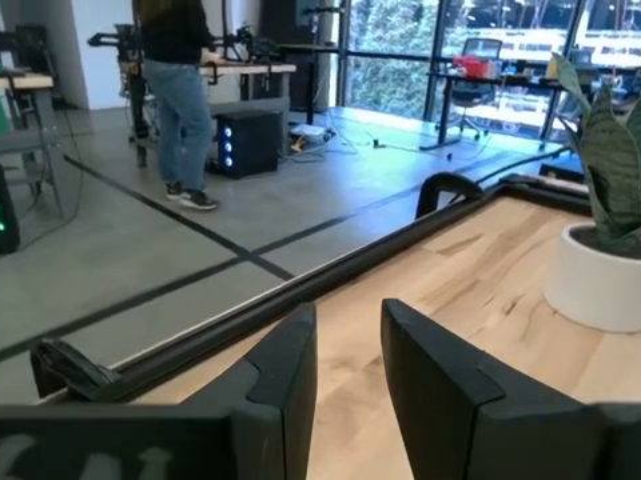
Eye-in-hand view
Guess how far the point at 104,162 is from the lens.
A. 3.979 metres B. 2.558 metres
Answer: A. 3.979 metres
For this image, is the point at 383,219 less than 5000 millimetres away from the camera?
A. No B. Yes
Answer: B. Yes
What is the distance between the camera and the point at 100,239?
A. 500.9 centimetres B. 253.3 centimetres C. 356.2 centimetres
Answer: B. 253.3 centimetres
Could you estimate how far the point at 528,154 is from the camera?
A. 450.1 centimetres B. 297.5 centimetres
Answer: A. 450.1 centimetres
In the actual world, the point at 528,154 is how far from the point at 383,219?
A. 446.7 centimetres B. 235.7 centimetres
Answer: B. 235.7 centimetres
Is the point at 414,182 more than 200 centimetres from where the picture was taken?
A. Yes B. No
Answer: A. Yes
